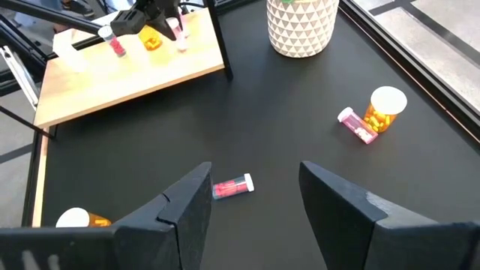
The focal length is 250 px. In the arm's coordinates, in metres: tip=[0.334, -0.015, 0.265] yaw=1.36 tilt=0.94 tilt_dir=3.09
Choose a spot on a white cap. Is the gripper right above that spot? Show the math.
White cap: at (388, 98)
Where the gripper would land: (287, 251)
Offset right in the picture ≈ 0.166 m
Offset up in the picture ≈ 0.189 m
Picture right, in the arm's axes = (cos(yaw), sin(yaw)) = (cos(1.36), sin(1.36)) = (0.209, 0.978)
Picture up, in the arm's axes = (-sin(yaw), cos(yaw)) = (-0.978, 0.209)
Move = offset right · picture right + offset up · picture up = 0.166 · (0.209, 0.978) + 0.189 · (-0.978, 0.209) = (-0.150, 0.202) m
Target = tip + move = (0.334, -0.015) + (-0.150, 0.202) = (0.184, 0.187) m
Distance to move = √((-0.150)² + 0.202²) = 0.252 m
Lined up (within 0.02 m)? 0.252 ≥ 0.02, so no
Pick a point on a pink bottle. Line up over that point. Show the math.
Pink bottle: at (349, 118)
Where the gripper would land: (287, 251)
Offset right in the picture ≈ 0.119 m
Offset up in the picture ≈ 0.193 m
Picture right, in the arm's axes = (cos(yaw), sin(yaw)) = (cos(1.36), sin(1.36)) = (0.209, 0.978)
Picture up, in the arm's axes = (-sin(yaw), cos(yaw)) = (-0.978, 0.209)
Move = offset right · picture right + offset up · picture up = 0.119 · (0.209, 0.978) + 0.193 · (-0.978, 0.209) = (-0.164, 0.157) m
Target = tip + move = (0.334, -0.015) + (-0.164, 0.157) = (0.170, 0.142) m
Distance to move = √((-0.164)² + 0.157²) = 0.227 m
Lined up to begin with (within 0.02 m)? 0.227 ≥ 0.02, so no
